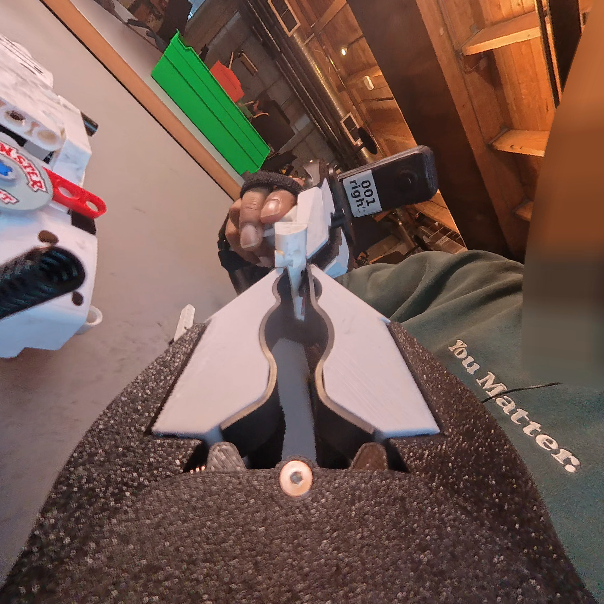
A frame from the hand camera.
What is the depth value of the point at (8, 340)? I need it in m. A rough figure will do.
0.08 meters
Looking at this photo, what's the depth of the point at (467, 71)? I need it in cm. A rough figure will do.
336 centimeters
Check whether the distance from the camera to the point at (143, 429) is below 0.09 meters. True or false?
true
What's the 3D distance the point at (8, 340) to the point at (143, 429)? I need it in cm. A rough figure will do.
5 centimeters
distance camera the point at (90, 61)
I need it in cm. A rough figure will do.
45 centimeters
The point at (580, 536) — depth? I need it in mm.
178 millimeters
